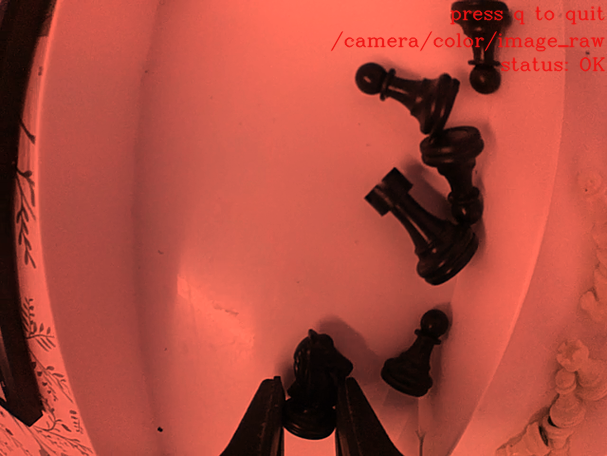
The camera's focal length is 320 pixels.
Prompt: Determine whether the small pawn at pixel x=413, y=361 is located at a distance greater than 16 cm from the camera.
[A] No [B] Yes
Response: A

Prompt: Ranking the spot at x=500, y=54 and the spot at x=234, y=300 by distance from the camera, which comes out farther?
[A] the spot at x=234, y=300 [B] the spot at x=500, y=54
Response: A

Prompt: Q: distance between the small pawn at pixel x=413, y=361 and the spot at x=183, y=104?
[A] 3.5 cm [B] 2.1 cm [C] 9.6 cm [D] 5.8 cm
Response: C

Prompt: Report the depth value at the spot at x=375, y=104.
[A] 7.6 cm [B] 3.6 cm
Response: A

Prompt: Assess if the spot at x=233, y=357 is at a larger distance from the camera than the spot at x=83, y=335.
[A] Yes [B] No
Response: A

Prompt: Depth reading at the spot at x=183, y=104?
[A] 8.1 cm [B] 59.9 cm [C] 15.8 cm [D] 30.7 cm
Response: A

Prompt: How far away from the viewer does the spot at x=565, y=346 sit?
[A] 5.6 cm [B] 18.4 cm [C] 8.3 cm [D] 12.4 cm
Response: C

